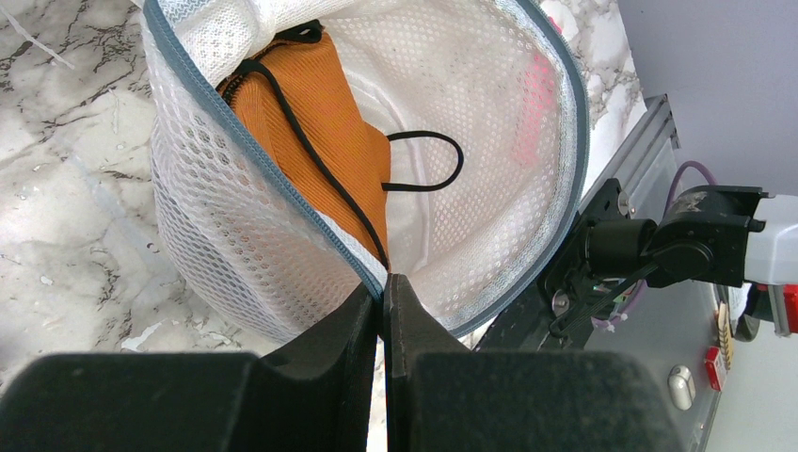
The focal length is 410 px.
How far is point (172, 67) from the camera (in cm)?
10.0
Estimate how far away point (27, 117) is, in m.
0.166
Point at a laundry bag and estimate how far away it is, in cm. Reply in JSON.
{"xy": [458, 66], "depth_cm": 20.8}
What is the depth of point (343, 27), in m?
0.206
